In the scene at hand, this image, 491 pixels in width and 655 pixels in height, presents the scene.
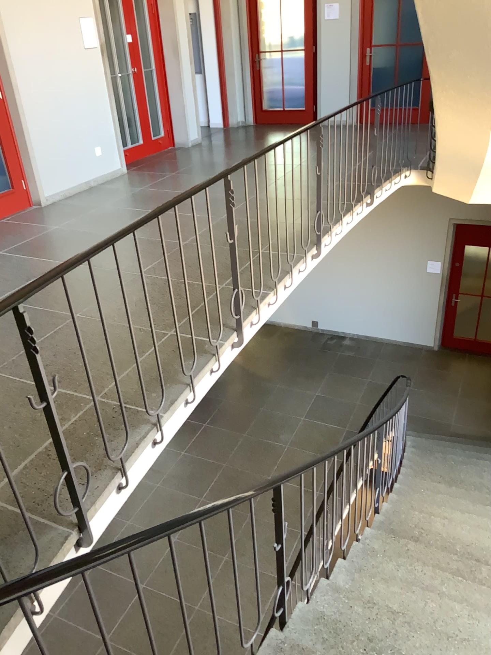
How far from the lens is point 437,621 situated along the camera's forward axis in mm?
2848

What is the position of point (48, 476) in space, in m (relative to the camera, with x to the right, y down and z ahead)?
(-0.76, 0.61, 2.12)

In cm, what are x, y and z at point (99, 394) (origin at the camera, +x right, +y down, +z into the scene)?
(-66, 33, 246)

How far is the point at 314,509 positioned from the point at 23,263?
2.92m

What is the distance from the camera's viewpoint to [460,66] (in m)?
2.80

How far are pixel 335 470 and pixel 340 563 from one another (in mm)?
622

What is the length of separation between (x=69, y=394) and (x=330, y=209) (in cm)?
282

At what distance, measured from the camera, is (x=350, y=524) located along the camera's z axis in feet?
11.5

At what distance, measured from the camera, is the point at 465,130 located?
3.63 metres

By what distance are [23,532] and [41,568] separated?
340 millimetres

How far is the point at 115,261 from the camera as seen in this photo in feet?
7.02

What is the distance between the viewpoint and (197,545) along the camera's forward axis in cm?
182

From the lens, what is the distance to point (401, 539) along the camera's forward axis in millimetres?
3787

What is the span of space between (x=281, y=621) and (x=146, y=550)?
1.26 m

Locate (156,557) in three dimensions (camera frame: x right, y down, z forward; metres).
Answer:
(-0.27, 0.73, 1.67)

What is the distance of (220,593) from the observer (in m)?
1.94

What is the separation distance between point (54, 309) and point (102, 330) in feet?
4.92

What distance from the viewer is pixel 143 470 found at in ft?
7.86
